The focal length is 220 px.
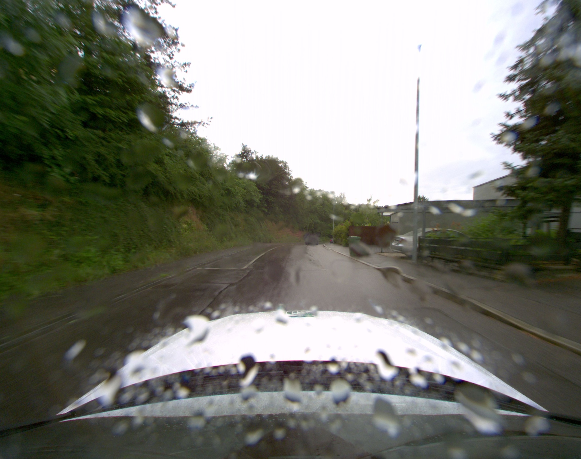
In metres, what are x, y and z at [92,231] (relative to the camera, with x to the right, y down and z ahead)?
(-6.02, 0.10, 6.48)

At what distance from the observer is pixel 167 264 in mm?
8595

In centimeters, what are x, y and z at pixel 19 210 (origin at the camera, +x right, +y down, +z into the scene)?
(-651, -42, 514)

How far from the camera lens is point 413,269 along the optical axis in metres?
7.05

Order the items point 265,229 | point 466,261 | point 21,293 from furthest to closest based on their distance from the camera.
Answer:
1. point 265,229
2. point 466,261
3. point 21,293

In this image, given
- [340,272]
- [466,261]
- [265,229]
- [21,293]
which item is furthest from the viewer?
[265,229]

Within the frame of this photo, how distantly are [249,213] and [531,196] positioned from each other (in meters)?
27.5

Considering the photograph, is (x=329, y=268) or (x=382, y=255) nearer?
(x=329, y=268)

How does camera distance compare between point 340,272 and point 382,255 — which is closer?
point 340,272

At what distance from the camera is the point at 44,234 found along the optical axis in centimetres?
540

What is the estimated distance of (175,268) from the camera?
7.70 m

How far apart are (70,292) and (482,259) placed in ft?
32.6

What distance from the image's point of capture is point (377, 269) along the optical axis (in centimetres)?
788

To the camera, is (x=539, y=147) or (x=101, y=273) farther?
(x=101, y=273)

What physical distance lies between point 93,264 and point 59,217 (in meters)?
1.56

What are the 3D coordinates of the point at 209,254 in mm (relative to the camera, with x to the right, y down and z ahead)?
(-4734, 1465, 12160)

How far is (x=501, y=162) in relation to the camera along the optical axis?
5.77 meters

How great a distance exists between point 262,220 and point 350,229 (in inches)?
741

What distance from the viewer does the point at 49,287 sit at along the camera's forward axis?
490 centimetres

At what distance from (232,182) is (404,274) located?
1997cm

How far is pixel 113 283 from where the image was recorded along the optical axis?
556cm

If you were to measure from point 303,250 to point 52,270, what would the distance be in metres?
12.9

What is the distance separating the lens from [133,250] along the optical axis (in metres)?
7.54
